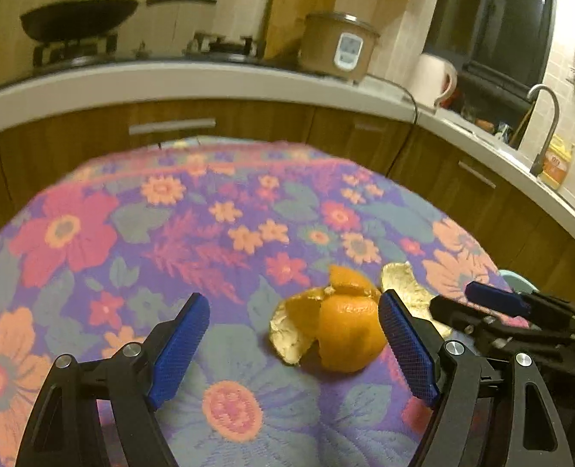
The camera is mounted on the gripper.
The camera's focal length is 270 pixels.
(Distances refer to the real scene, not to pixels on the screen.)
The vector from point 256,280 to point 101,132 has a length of twelve inches.
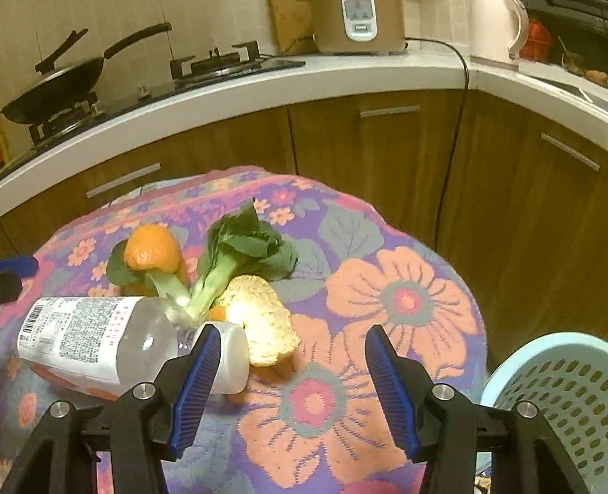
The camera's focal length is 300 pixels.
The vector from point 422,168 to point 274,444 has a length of twenty-five inches.
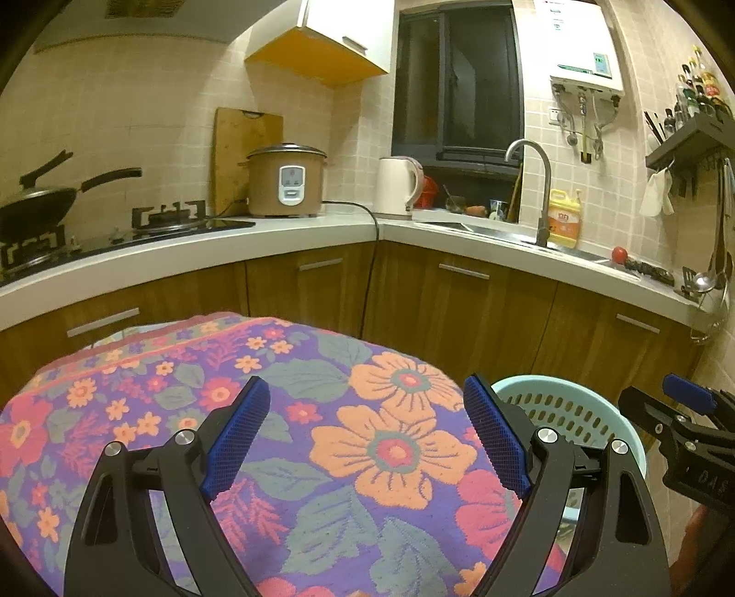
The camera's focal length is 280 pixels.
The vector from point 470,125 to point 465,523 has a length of fifty-eight inches.
